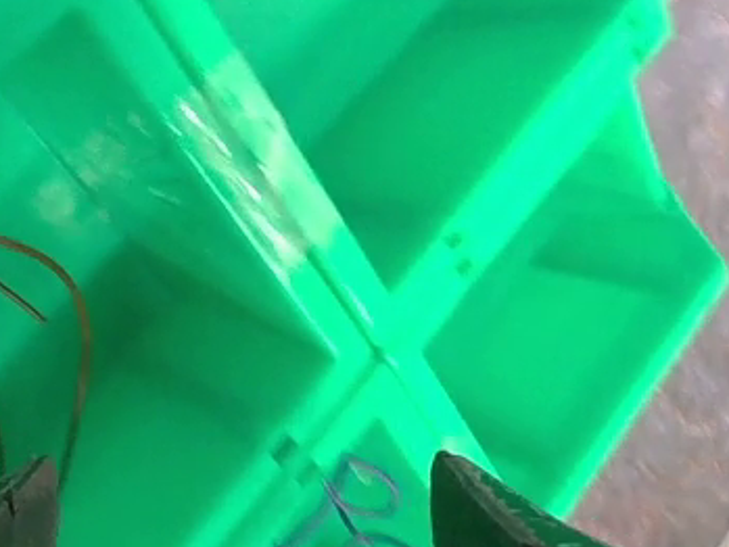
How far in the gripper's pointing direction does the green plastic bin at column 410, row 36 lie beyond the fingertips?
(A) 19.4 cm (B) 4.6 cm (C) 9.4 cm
(A)
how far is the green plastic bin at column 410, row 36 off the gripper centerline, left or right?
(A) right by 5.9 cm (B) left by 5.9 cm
(A)
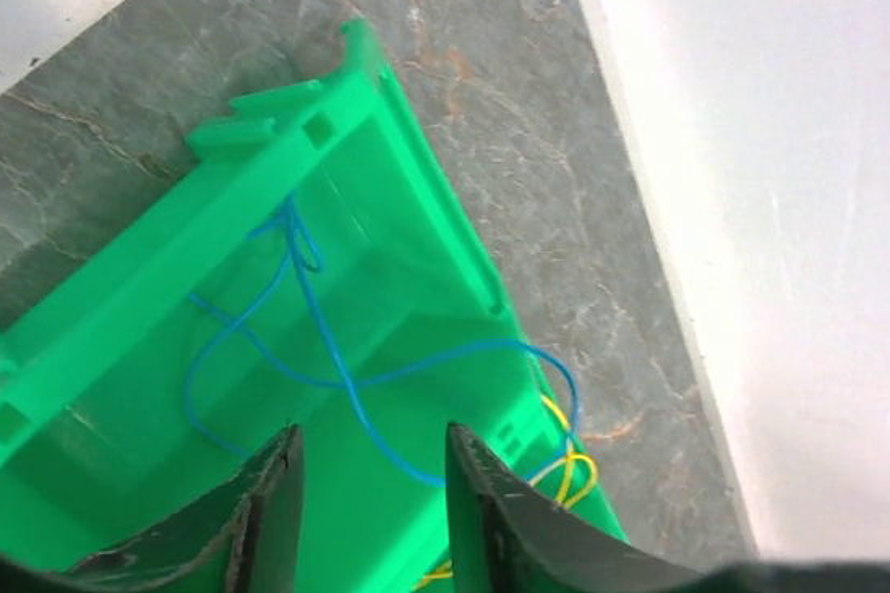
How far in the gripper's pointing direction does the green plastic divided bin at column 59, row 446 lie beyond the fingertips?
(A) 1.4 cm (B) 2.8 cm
(B)
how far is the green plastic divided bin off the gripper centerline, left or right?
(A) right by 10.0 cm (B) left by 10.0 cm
(B)
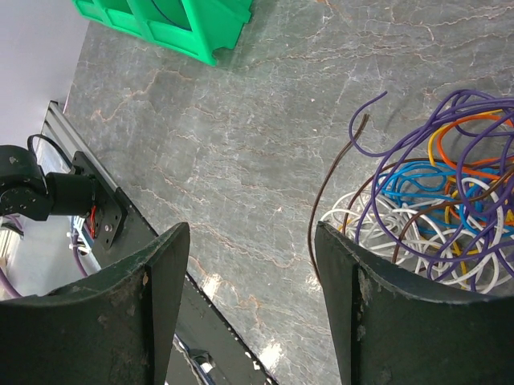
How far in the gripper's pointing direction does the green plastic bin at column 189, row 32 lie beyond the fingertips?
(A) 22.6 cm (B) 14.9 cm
(A)
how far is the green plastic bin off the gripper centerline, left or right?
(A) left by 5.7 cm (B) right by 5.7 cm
(A)
